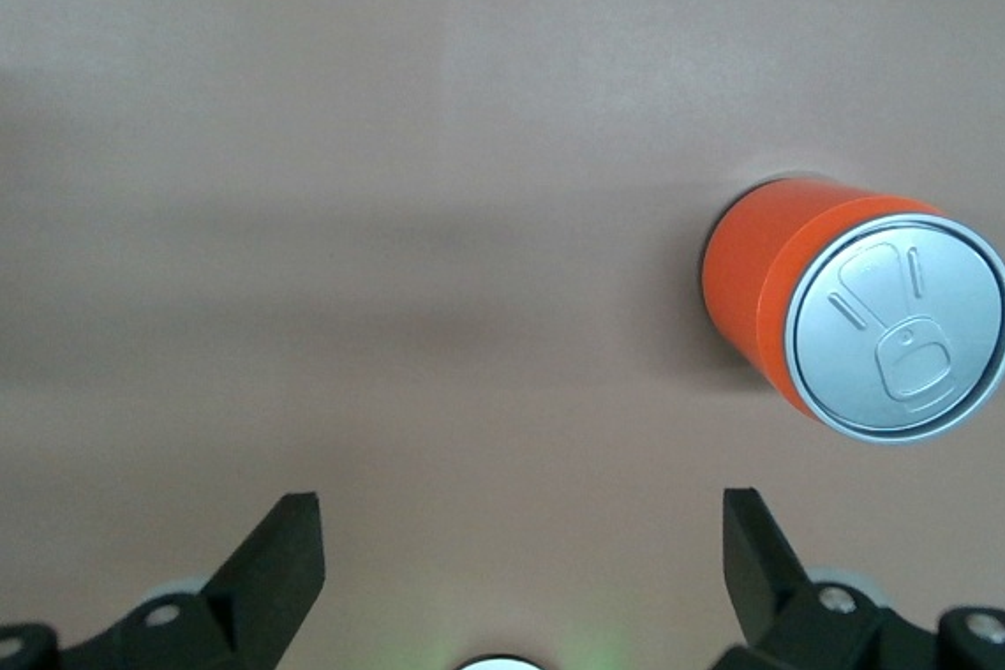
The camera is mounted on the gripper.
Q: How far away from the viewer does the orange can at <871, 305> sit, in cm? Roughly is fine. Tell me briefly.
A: Along the camera's viewing axis, the orange can at <871, 305> is 46 cm out.
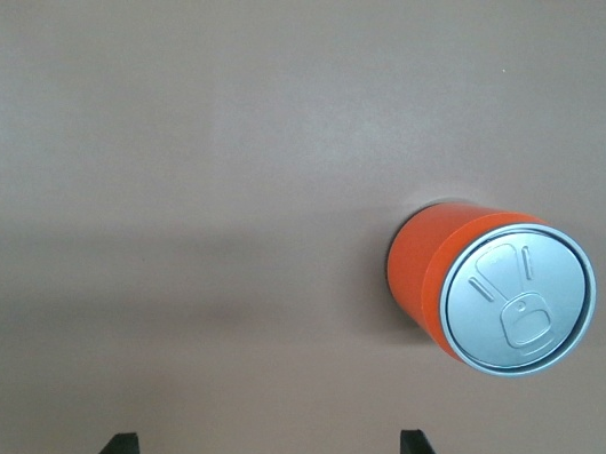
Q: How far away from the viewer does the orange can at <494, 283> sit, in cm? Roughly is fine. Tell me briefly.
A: Along the camera's viewing axis, the orange can at <494, 283> is 44 cm out.
